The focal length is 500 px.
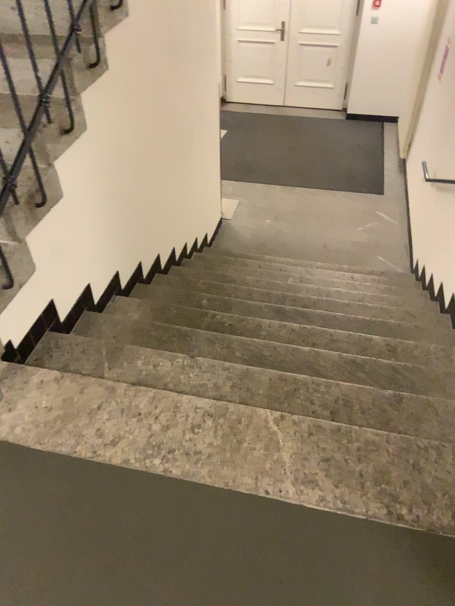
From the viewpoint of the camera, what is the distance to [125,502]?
1.43 m

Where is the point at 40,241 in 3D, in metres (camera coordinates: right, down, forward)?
(-0.75, -0.22, 2.01)

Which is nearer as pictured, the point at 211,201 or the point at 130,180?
the point at 130,180

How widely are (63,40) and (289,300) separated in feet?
6.24

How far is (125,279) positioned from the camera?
2.98 m

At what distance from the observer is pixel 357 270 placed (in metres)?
4.24

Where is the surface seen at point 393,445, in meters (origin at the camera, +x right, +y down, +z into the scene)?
(0.52, 0.47, 1.57)

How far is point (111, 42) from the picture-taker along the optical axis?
2.29 m

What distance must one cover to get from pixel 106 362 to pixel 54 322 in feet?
1.16

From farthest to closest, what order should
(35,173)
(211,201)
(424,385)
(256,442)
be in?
(211,201) → (424,385) → (35,173) → (256,442)

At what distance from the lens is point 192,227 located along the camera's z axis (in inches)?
169

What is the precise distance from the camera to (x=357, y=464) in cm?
151

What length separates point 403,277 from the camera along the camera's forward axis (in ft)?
14.0

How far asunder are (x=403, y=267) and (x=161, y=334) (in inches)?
114

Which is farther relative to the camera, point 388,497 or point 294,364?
point 294,364

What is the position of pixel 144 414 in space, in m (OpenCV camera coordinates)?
(-0.27, 0.39, 1.65)

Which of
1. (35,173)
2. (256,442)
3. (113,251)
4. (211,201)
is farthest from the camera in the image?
(211,201)

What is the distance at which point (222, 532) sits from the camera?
1.36 metres

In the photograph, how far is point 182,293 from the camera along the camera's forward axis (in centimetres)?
307

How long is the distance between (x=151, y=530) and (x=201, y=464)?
0.23 metres

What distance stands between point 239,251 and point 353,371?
2.48 meters

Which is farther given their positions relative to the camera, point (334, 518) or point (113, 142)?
point (113, 142)

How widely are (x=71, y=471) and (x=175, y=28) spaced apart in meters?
2.71
